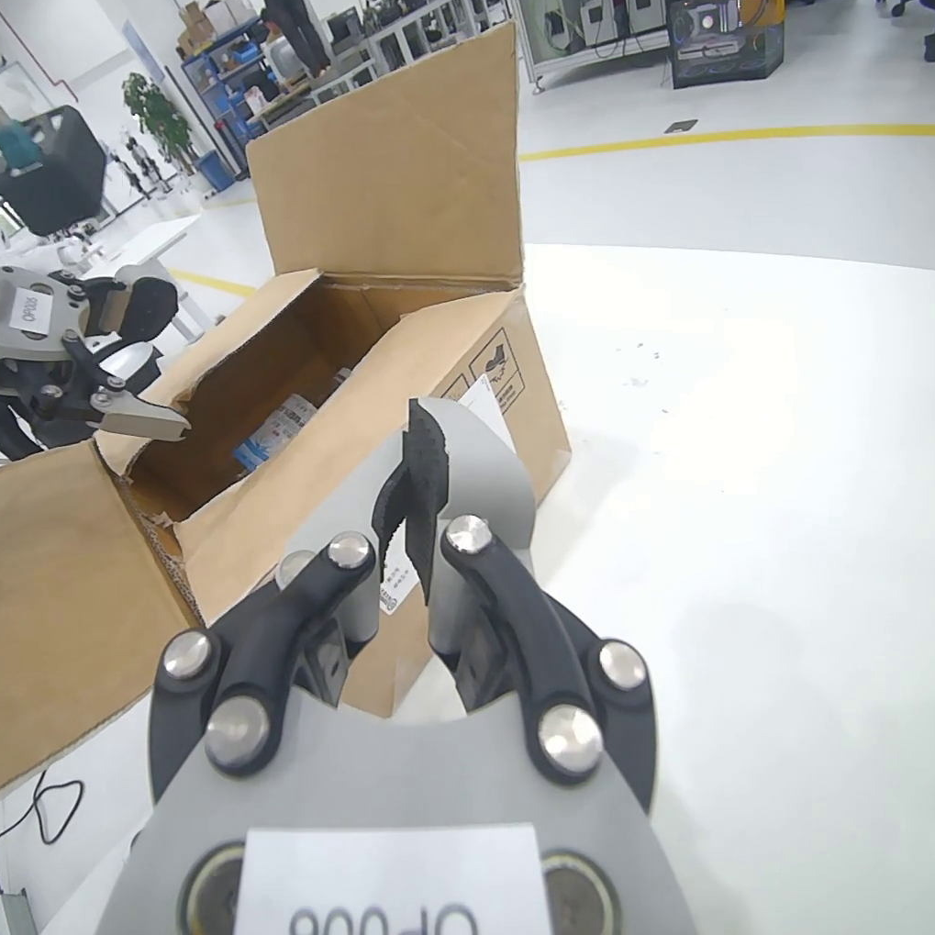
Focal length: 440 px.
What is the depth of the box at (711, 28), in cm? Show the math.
Real size ≈ 51.0 cm
Opposite edges: (669, 33), (784, 20)
Size in the image = √((784 - 669)² + (33 - 20)²) = 116 px
Distance from the camera = focal length · real size / size in the image = 440 · 51.0 / 116 = 193.4 cm
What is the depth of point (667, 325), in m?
0.388
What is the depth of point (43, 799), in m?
1.072
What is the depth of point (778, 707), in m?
0.202
